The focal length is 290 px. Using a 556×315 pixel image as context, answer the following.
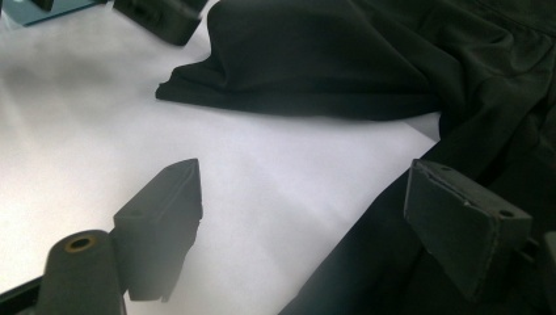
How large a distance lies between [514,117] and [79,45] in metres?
0.289

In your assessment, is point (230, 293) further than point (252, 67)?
No

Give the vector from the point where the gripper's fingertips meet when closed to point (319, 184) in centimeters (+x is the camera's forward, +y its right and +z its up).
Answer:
(3.6, 1.3, -0.5)

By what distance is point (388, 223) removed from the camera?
124mm

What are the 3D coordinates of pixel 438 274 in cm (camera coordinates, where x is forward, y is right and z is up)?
(11.5, 6.6, -4.8)

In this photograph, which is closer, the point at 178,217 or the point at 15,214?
the point at 178,217

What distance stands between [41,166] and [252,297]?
14.1 centimetres

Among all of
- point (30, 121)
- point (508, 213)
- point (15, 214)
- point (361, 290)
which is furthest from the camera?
point (30, 121)

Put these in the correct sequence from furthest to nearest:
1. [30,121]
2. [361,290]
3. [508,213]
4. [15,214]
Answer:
[30,121], [15,214], [361,290], [508,213]

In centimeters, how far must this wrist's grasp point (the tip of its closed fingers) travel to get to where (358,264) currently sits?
4.4

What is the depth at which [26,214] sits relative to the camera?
14.4cm

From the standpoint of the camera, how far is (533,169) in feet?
0.414

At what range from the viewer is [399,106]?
16.2cm

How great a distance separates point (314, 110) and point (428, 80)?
0.063 metres

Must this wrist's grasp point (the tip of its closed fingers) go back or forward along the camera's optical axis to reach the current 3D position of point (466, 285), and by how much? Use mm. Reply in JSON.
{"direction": "back", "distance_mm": 45}

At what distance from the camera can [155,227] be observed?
0.200ft

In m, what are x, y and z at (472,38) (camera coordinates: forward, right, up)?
(0.194, 0.135, 0.082)

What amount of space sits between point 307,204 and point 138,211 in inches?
3.64

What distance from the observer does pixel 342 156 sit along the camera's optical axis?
0.518 ft

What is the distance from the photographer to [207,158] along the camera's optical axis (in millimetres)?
160

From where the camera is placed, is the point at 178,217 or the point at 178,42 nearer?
the point at 178,217

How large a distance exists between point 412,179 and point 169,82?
0.527 feet

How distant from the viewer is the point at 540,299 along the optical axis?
2.20 inches

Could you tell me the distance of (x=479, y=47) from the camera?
0.527 feet

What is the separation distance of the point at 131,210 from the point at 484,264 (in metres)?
0.079

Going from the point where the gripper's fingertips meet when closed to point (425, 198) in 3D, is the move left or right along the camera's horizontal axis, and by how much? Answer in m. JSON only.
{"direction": "right", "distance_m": 0.035}

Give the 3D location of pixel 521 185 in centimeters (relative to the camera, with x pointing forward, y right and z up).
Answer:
(12.5, 10.8, -1.2)
